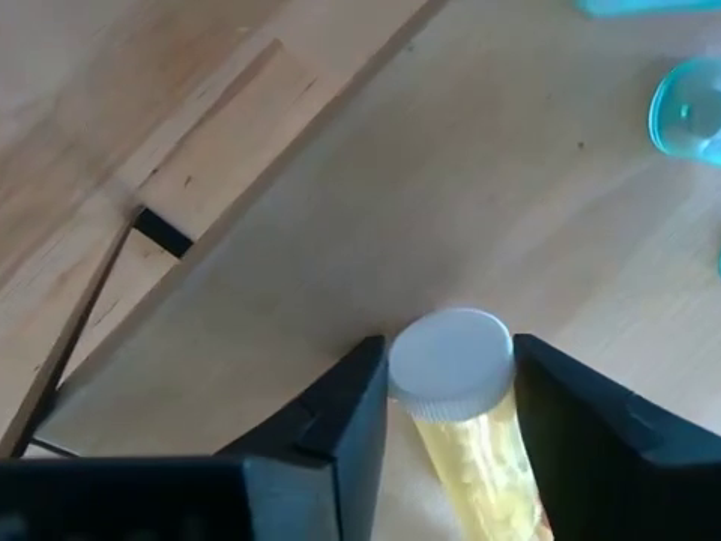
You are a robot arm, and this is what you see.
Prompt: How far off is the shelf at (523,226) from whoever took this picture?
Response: about 110 millimetres

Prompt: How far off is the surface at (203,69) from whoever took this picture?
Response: about 213 millimetres

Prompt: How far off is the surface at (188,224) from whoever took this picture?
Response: about 237 millimetres

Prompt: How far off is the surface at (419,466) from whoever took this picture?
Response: about 124 millimetres

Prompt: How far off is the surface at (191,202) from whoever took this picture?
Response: about 234 millimetres

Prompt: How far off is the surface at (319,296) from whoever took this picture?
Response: about 101 millimetres

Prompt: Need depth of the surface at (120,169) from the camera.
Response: about 220 millimetres

